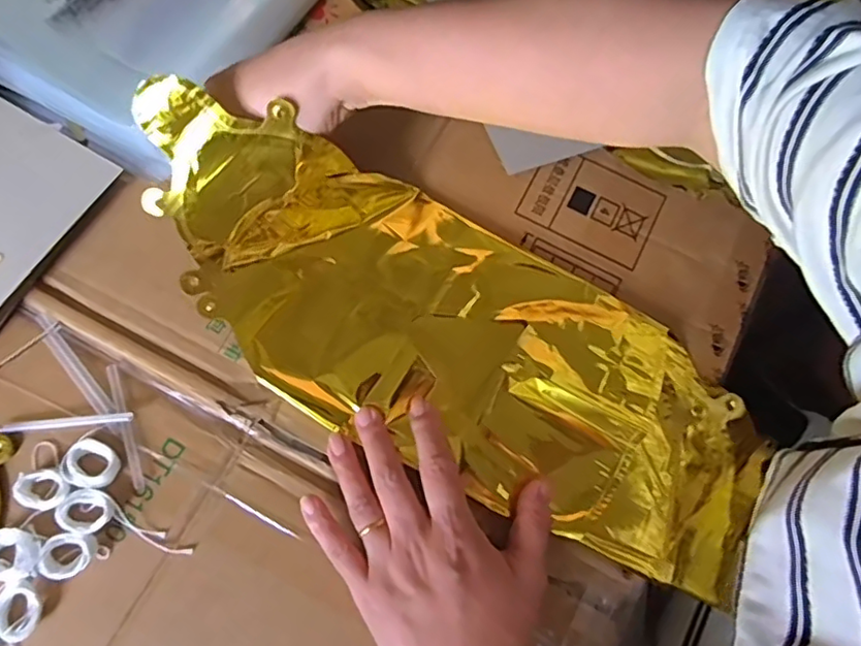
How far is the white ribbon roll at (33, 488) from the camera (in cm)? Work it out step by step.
Opposite edges: (11, 489), (70, 489)
Physical size ≈ 3.4 cm
Apparent size = 70 − 11 = 59 px
Focal length ≈ 610 px
Depth = focal length × physical size ÷ apparent size = 610 × 3.4 ÷ 59 = 35.2 cm
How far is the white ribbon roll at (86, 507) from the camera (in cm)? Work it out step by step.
Opposite edges: (54, 511), (114, 511)
Physical size ≈ 3.4 cm
Apparent size = 114 − 54 = 60 px
Depth = focal length × physical size ÷ apparent size = 610 × 3.4 ÷ 60 = 34.6 cm
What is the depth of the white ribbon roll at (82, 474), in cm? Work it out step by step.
Opposite edges: (61, 464), (121, 464)
Physical size ≈ 3.6 cm
Apparent size = 121 − 61 = 60 px
Depth = focal length × physical size ÷ apparent size = 610 × 3.6 ÷ 60 = 36.6 cm
